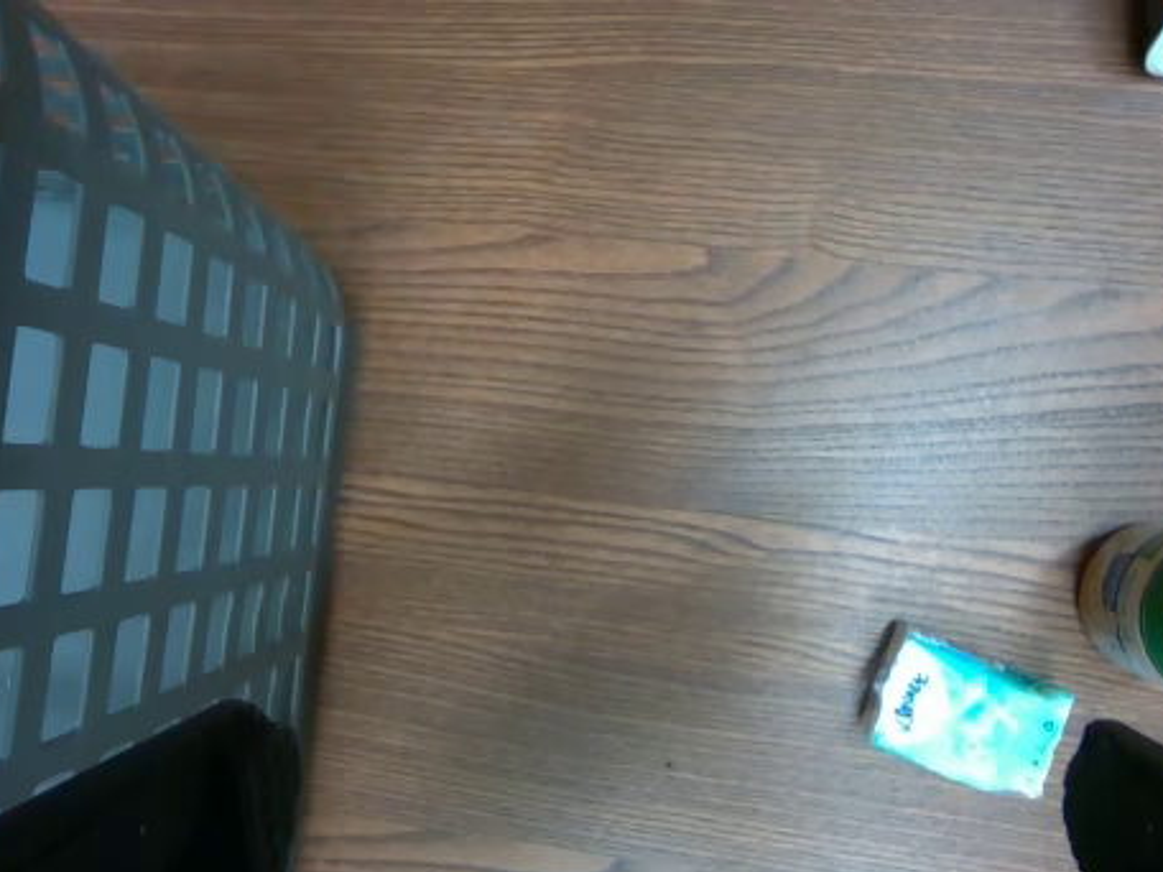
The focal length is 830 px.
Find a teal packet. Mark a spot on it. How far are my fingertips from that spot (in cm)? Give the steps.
Where the fingertips would meet: pixel (666, 754), depth ~ 9.5 cm
Teal packet: pixel (967, 717), depth ~ 34.3 cm
Ahead = object depth - fingertip depth = 34.3 - 9.5 = 24.8 cm
Right of the fingertips ~ 12.3 cm
Down from the fingertips ~ 7.3 cm
Distance = sqrt(ahead**2 + right**2 + down**2) = sqrt(24.8**2 + 12.3**2 + 7.3**2) = 28.6 cm
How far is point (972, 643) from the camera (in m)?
0.371
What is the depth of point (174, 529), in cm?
24.5
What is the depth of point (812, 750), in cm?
37.5
